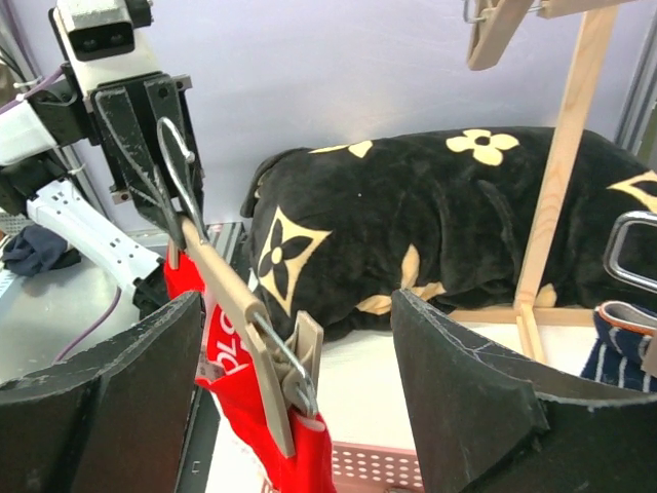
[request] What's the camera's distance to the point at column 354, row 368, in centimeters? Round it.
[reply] about 64cm
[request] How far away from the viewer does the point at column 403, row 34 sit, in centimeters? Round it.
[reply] about 71cm
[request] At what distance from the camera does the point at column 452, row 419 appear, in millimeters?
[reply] about 91mm
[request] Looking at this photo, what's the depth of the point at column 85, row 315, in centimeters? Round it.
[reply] about 77cm
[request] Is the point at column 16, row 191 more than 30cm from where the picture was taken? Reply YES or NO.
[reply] YES
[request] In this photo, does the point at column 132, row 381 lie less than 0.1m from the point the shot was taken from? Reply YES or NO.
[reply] YES
